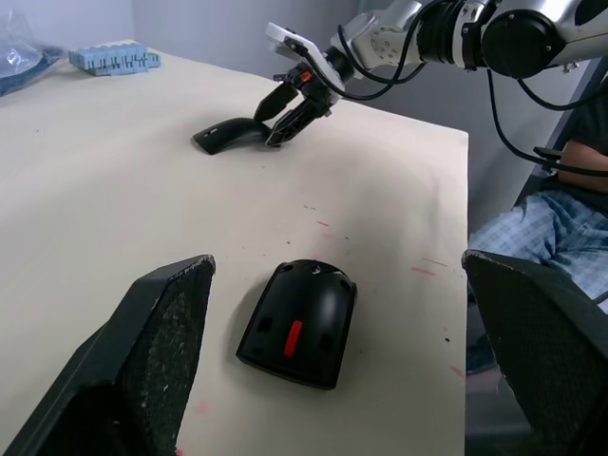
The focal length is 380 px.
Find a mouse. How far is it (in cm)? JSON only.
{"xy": [296, 332], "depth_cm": 20.7}
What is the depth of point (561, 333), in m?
0.066
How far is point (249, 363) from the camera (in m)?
0.208
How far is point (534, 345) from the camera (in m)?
0.073
